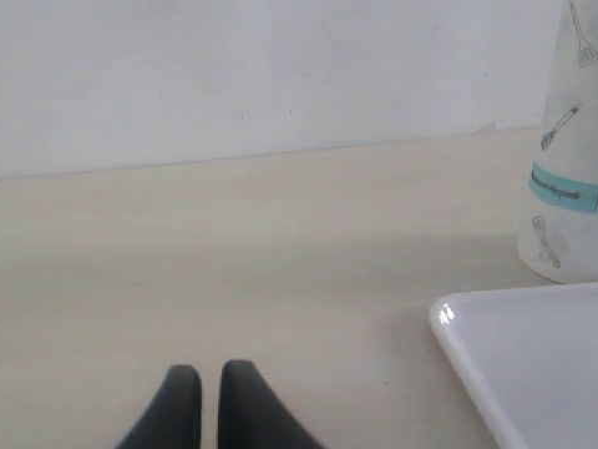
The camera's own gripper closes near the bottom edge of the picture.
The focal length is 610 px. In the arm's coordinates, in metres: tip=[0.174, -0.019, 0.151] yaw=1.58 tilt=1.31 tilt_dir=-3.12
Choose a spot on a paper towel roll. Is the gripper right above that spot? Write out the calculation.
Paper towel roll: pixel (576, 139)
Spot straight below the gripper: below the image
Error right in the image ≈ 0.228 m
Error up in the image ≈ 0.290 m
Image right, in the arm's axes = (cos(yaw), sin(yaw)) = (cos(1.58), sin(1.58)) = (-0.009, 1.000)
Image up, in the arm's axes = (-sin(yaw), cos(yaw)) = (-1.000, -0.009)
Move = error right × image right + error up × image up = 0.228 × (-0.009, 1.000) + 0.290 × (-1.000, -0.009) = (-0.292, 0.225) m
Goal = tip + move = (0.174, -0.019) + (-0.292, 0.225) = (-0.118, 0.206) m
Distance to move = √((-0.292)² + 0.225²) = 0.369 m
Lined up (within 0.02 m)? 0.369 ≥ 0.02, so no
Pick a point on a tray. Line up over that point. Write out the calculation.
Tray: pixel (542, 376)
Spot straight below the gripper: below the image
Error right in the image ≈ 0.181 m
Error up in the image ≈ 0.173 m
Image right, in the arm's axes = (cos(yaw), sin(yaw)) = (cos(1.58), sin(1.58)) = (-0.009, 1.000)
Image up, in the arm's axes = (-sin(yaw), cos(yaw)) = (-1.000, -0.009)
Move = error right × image right + error up × image up = 0.181 × (-0.009, 1.000) + 0.173 × (-1.000, -0.009) = (-0.175, 0.179) m
Goal = tip + move = (0.174, -0.019) + (-0.175, 0.179) = (-0.001, 0.160) m
Distance to move = √((-0.175)² + 0.179²) = 0.250 m
Lined up already (within 0.02 m)? 0.250 ≥ 0.02, so no
